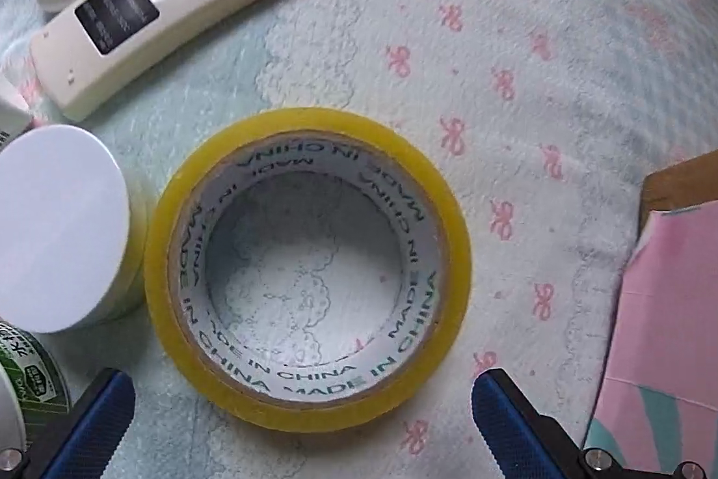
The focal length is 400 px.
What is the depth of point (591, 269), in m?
0.15
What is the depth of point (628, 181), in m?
0.15
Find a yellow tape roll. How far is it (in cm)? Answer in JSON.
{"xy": [345, 392], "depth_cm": 11.7}
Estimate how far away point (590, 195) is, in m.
0.15
